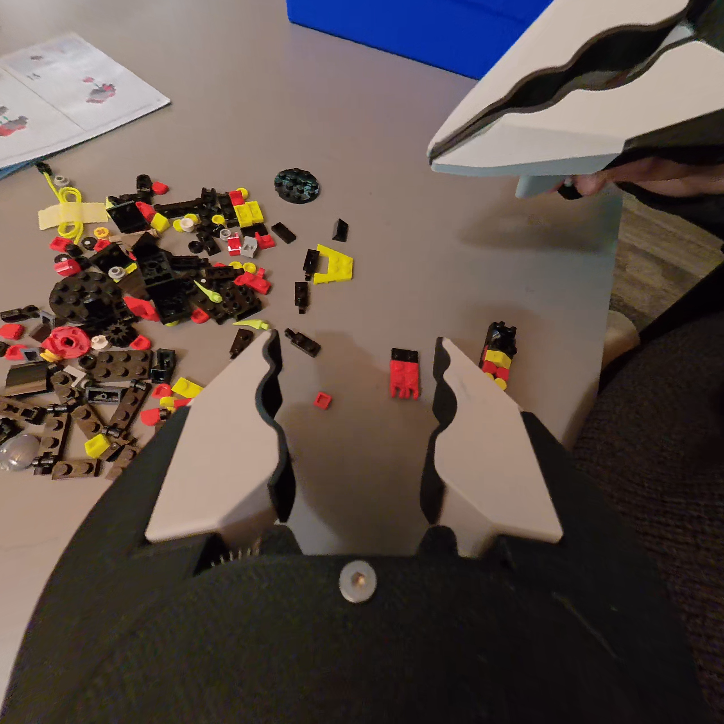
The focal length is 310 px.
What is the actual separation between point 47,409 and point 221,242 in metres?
0.128

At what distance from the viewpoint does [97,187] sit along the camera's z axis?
0.205m

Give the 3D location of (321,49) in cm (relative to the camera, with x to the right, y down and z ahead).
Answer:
(-3.9, -30.3, 31.0)

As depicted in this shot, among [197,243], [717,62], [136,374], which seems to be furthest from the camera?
[197,243]

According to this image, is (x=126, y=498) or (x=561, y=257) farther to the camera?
(x=561, y=257)

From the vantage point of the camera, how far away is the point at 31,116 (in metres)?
0.216

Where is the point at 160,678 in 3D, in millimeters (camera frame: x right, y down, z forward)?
(-26, 41, 40)

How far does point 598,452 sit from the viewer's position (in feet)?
0.542

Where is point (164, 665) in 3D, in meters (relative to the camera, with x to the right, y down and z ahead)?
(-0.026, 0.040, 0.041)

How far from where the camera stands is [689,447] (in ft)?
0.509

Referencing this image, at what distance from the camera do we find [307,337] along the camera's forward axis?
0.186 metres

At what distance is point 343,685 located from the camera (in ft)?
0.130

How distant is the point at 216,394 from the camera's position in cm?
9.6

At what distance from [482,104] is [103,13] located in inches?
14.60

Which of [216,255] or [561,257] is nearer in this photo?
[216,255]

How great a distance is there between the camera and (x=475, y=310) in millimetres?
218

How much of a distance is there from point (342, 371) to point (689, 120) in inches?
6.65

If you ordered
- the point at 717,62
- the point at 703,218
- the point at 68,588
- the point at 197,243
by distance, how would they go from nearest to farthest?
the point at 68,588 < the point at 717,62 < the point at 197,243 < the point at 703,218

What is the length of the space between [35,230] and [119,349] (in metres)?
0.096

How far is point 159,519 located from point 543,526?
0.250 feet

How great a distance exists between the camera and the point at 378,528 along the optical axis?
15.5 centimetres

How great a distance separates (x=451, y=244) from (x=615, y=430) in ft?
0.527

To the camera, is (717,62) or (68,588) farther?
(717,62)
